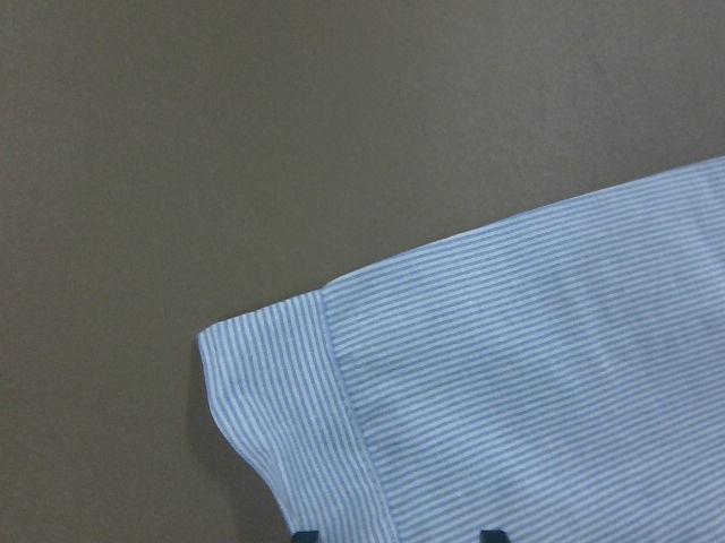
(1) Who's closer to the camera, the spot at (x=406, y=481) or the spot at (x=438, y=55)?
Solution: spot at (x=406, y=481)
(2) Depth reading at the spot at (x=142, y=243)? Give it in mm. Number only.
Solution: 184
(3) Tell me the distance from the viewpoint to the spot at (x=161, y=109). Give it in mm. Number only.
Solution: 195
